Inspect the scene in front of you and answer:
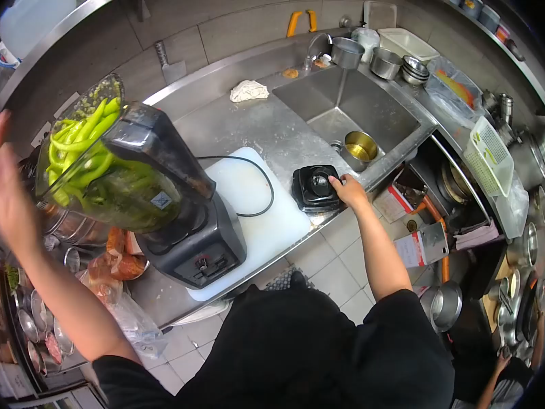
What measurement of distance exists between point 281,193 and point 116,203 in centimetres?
45.8

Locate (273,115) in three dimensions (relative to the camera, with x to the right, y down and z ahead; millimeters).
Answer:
(5, -345, 759)

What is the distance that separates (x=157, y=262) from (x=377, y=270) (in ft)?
1.459

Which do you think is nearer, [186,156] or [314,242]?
[186,156]

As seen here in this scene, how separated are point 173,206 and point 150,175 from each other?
0.095 metres

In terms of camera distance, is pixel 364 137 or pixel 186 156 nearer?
pixel 186 156

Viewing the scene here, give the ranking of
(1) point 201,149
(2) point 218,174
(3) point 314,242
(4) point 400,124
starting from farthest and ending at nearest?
(3) point 314,242 → (4) point 400,124 → (1) point 201,149 → (2) point 218,174

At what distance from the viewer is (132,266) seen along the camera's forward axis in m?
0.448

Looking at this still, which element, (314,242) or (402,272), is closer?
(402,272)

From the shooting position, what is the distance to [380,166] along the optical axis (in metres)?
0.675

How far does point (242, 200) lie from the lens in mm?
591

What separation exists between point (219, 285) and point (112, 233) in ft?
1.088

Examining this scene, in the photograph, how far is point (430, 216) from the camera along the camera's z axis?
147.5cm

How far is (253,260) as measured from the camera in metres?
0.546

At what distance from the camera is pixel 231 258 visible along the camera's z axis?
1.539 feet

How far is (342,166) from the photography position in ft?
2.183

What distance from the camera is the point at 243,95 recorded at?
76.9 centimetres

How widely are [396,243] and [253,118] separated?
51.79 inches

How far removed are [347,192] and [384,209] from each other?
1.076 metres

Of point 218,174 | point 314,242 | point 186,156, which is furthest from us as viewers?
point 314,242

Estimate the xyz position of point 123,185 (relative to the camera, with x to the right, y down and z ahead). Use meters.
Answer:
(-0.158, -0.020, 0.181)

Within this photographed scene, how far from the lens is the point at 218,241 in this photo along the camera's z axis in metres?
0.400

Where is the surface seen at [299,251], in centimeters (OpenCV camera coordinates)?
(18.4, 31.1, 137.7)
